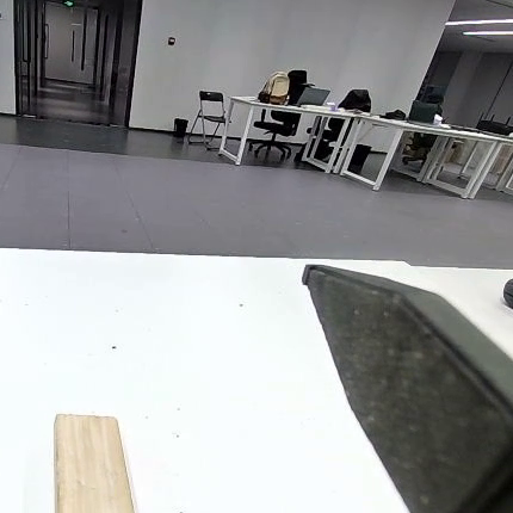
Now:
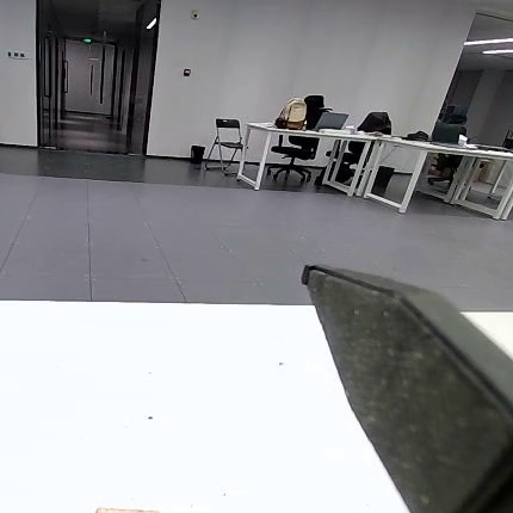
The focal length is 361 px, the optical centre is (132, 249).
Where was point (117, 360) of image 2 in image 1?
[87, 301]
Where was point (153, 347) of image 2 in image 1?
[123, 290]
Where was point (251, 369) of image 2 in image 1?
[215, 310]
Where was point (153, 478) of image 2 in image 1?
[116, 398]
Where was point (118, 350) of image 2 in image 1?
[88, 292]
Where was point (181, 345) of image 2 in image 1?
[151, 289]
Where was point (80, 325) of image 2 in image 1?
[51, 270]
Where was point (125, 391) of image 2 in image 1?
[94, 327]
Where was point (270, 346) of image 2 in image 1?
[235, 291]
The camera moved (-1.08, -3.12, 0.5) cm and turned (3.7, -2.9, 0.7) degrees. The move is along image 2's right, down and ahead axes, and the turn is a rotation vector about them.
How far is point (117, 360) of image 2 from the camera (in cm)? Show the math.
Match in image 1: (87, 301)
Lens distortion: small
Corrected for the turn = (87, 301) rotated by (-3.7, 2.9, -0.7) degrees = (106, 325)
Shift in y = 325 - 360 = -35 px
Pixels from centre = 325 - 249 = 76 px
Depth = (focal length · move down - pixels from centre · move ahead) / shift = (361 · (-3.12) - 76 · 0.5) / (-35) = (-1126.32 - 38) / (-35) = -1164.32 / (-35) = 33.3 cm
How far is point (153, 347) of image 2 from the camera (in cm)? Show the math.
Match in image 1: (123, 290)
Lens distortion: small
Corrected for the turn = (123, 290) rotated by (-3.7, 2.9, -0.7) degrees = (142, 314)
Shift in y = 314 - 347 = -33 px
Pixels from centre = 314 - 249 = 65 px
Depth = (focal length · move down - pixels from centre · move ahead) / shift = (361 · (-3.12) - 65 · 0.5) / (-33) = (-1126.32 - 32.5) / (-33) = -1158.82 / (-33) = 35.1 cm
